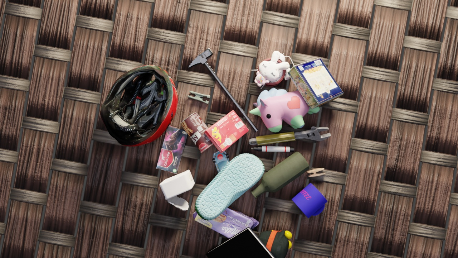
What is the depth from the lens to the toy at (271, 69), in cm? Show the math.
Edge pixels: (254, 82), (285, 56)
Physical size parallel to the image plane ≈ 12.9 cm
Size in pixels = √((285 - 254)² + (82 - 56)²) = 40 px
Focal length ≈ 330 px
Distance = focal length × physical size / size in pixels = 330 × 12.9 / 40 = 106.4 cm
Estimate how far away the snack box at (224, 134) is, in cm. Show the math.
Edge pixels: (212, 142), (241, 120)
Physical size parallel to the image plane ≈ 12.3 cm
Size in pixels = √((241 - 212)² + (142 - 120)²) = 36 px
Distance = focal length × physical size / size in pixels = 330 × 12.3 / 36 = 112.8 cm
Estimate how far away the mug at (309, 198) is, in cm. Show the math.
Edge pixels: (301, 190), (321, 212)
Physical size parallel to the image plane ≈ 9.9 cm
Size in pixels = √((321 - 301)² + (212 - 190)²) = 30 px
Distance = focal length × physical size / size in pixels = 330 × 9.9 / 30 = 108.9 cm
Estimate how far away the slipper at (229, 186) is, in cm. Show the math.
Edge pixels: (196, 212), (259, 158)
Physical size parallel to the image plane ≈ 26.9 cm
Size in pixels = √((259 - 196)² + (212 - 158)²) = 83 px
Distance = focal length × physical size / size in pixels = 330 × 26.9 / 83 = 107.0 cm
